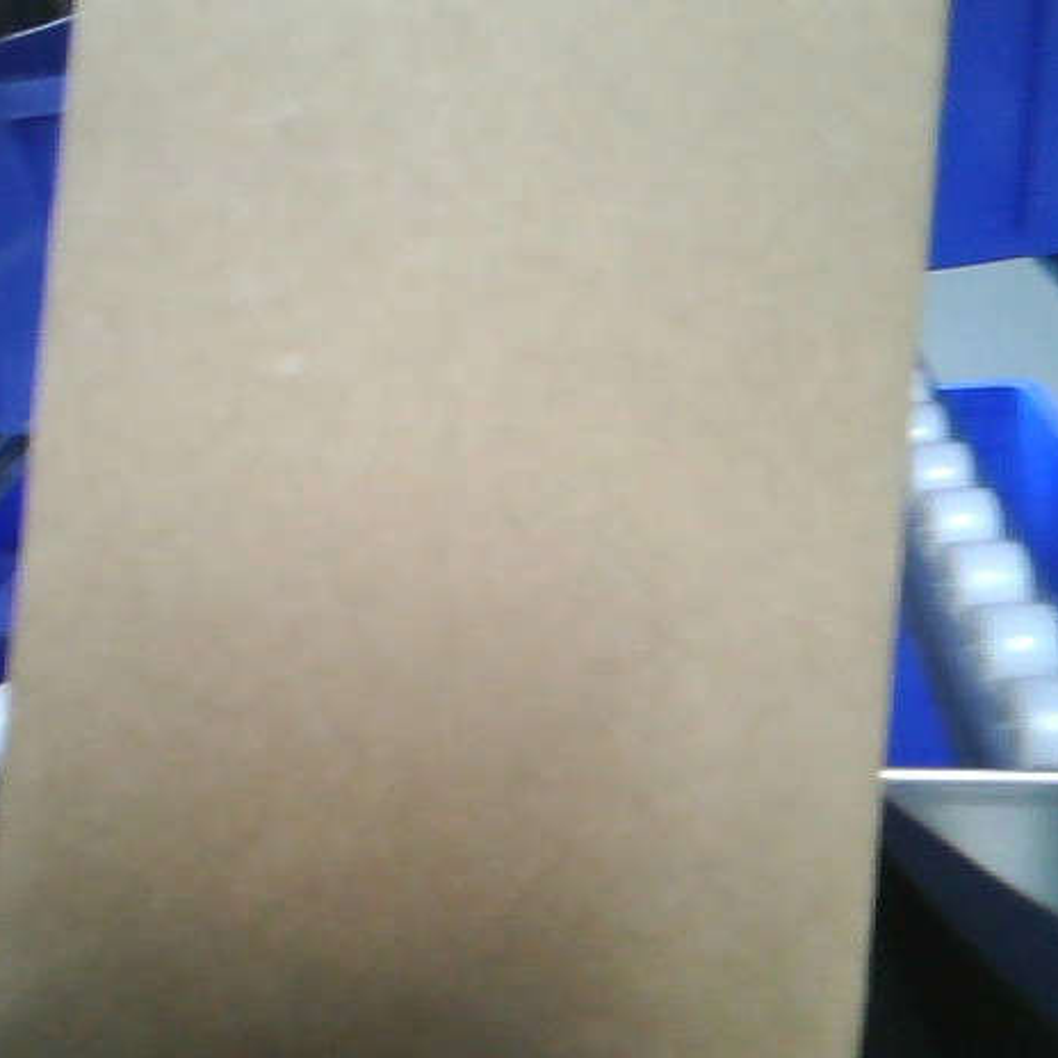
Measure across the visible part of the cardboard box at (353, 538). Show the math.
Actual size ≈ 6.1 cm
Edges: (25, 511), (898, 584)
Size in the image = √((898 - 25)² + (584 - 511)²) = 876 px
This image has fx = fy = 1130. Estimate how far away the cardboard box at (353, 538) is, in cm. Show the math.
Distance = focal length × actual size / size in the image = 1130 × 6.1 / 876 = 7.9 cm
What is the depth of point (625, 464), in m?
0.077
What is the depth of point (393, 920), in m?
0.078
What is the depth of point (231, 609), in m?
0.079
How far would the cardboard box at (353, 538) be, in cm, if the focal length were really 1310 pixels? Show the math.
Distance = focal length × actual size / size in the image = 1310 × 6.1 / 876 = 9.1 cm
